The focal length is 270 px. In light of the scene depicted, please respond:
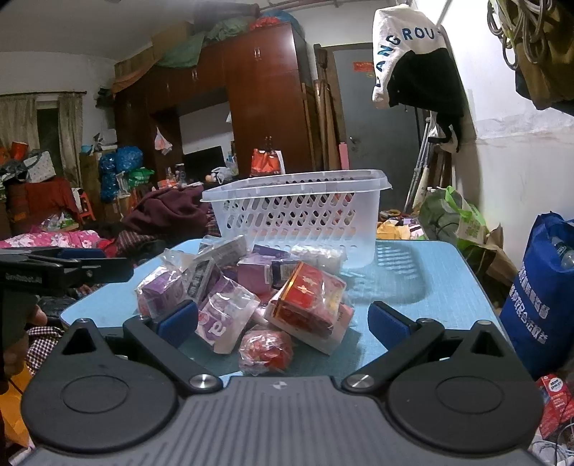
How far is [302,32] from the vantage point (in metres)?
2.387

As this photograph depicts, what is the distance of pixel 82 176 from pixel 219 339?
158.67 inches

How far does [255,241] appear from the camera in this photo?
41.4 centimetres

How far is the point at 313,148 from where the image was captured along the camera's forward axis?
248.0 cm

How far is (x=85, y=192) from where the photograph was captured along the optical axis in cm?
295.9

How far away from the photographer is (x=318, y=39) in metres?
2.452

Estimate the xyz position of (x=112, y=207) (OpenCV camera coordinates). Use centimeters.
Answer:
(-219.9, -41.4, 288.5)

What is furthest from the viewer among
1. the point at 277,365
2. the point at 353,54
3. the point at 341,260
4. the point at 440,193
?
the point at 353,54

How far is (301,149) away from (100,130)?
122.10 inches

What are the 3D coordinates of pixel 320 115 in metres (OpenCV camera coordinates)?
(0.369, -1.313, 2.596)

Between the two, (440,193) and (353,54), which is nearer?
(440,193)

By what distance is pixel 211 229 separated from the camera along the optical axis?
121.1cm

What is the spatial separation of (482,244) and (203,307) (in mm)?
905

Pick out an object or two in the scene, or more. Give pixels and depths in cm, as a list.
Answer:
- basket (298,215): 37.4 cm
- blue table (423,280): 32.3 cm
- wardrobe (265,101): 237.9 cm

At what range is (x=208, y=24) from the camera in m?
2.291

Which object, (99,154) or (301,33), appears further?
(99,154)

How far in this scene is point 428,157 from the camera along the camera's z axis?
1616 millimetres

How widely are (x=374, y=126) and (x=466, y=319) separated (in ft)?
8.674
